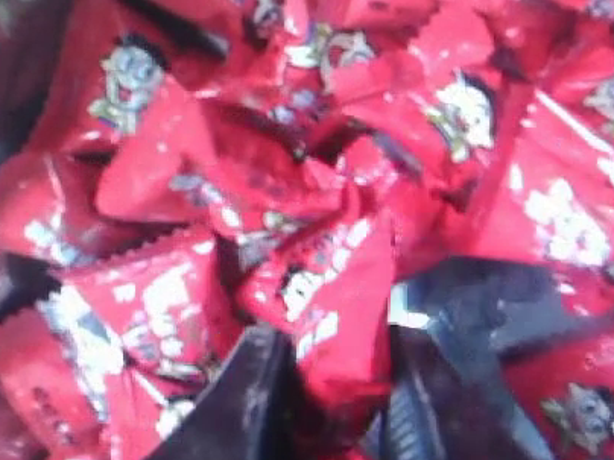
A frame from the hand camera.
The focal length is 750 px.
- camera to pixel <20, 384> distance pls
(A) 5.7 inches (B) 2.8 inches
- (A)
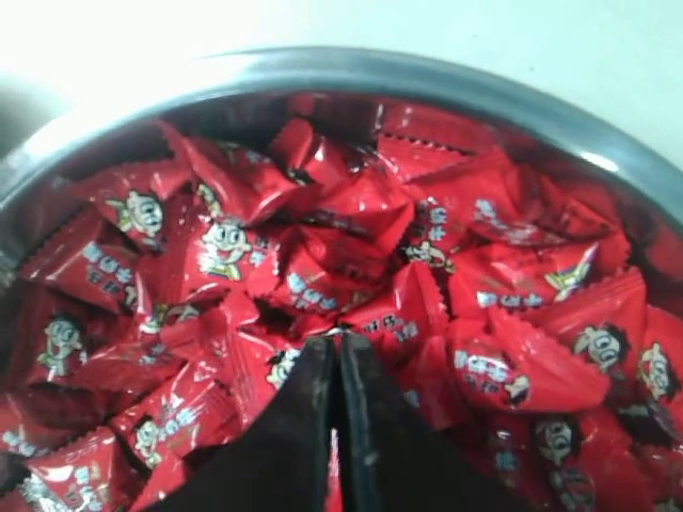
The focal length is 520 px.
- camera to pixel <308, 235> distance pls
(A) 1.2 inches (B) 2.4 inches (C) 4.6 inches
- (C)
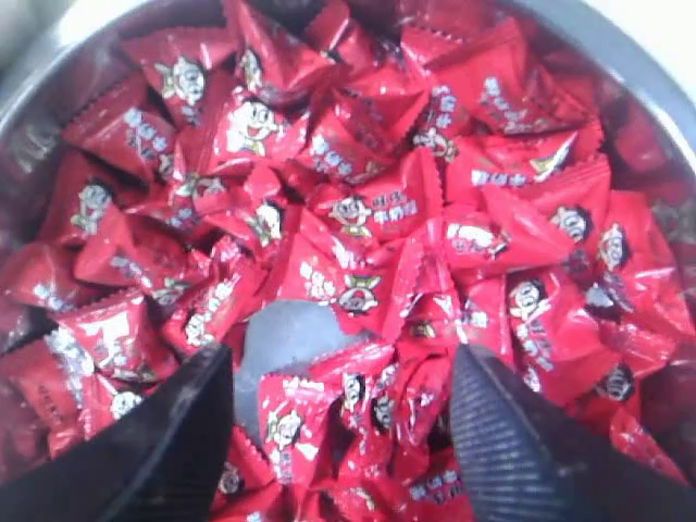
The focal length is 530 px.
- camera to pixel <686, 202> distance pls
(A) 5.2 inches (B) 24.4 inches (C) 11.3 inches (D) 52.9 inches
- (A)
